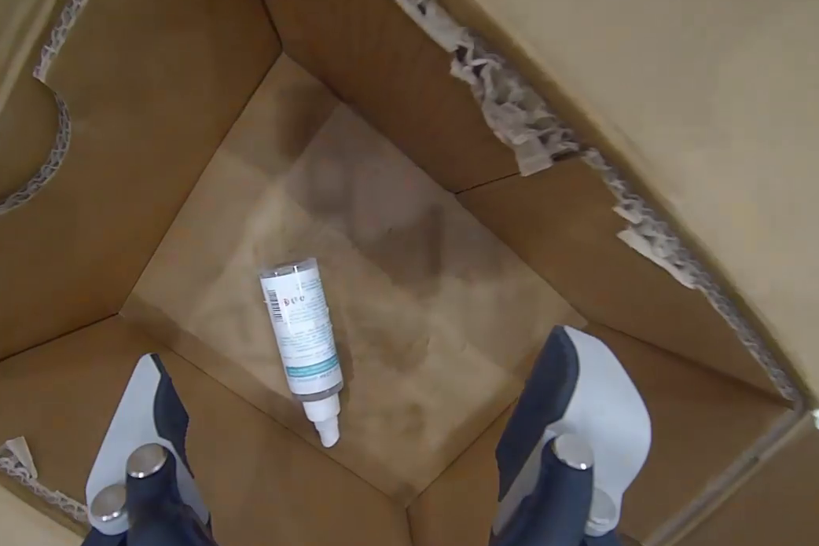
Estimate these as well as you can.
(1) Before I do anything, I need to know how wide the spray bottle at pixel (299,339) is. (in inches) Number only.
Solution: 1.5
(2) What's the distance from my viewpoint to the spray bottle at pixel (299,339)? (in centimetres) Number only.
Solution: 25.2
